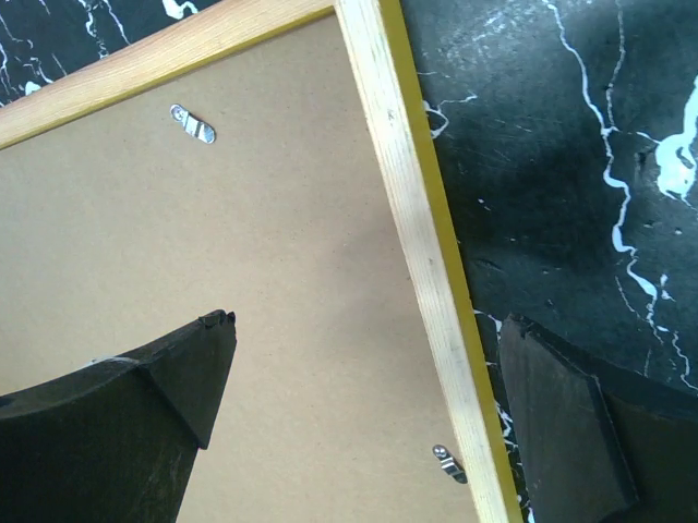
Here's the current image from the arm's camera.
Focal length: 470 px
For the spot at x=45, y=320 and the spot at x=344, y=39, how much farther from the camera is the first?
16.5 centimetres
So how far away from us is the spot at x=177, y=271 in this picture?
25.5 centimetres
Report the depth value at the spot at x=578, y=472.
8.6 centimetres
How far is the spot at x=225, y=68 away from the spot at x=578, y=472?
18.4 centimetres
